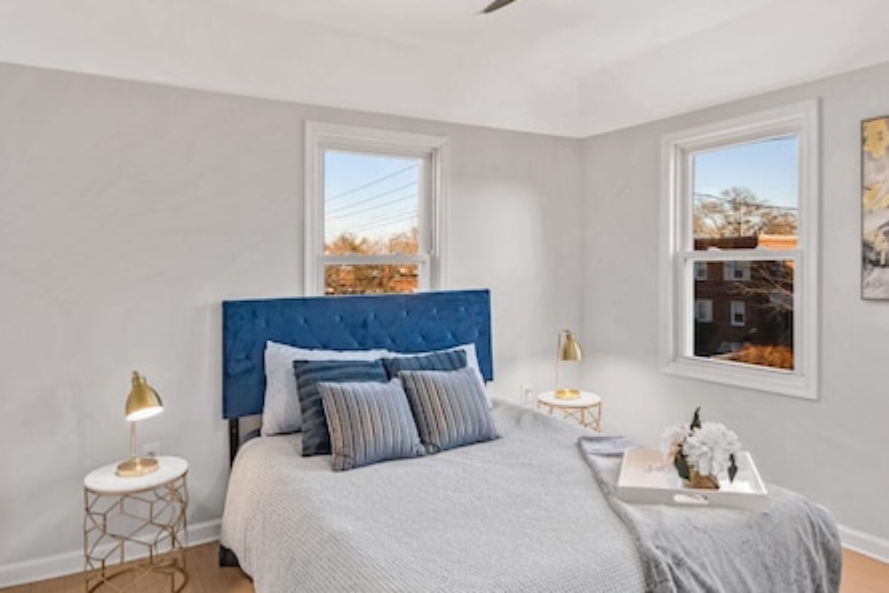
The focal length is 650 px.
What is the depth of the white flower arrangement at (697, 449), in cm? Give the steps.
Opposite edges: (663, 444), (741, 444)
True span ≈ 25.9 cm
Apparent span = 741 - 663 = 78 px
Depth = focal length · true span / apparent span = 650 · 25.9 / 78 = 215.8 cm
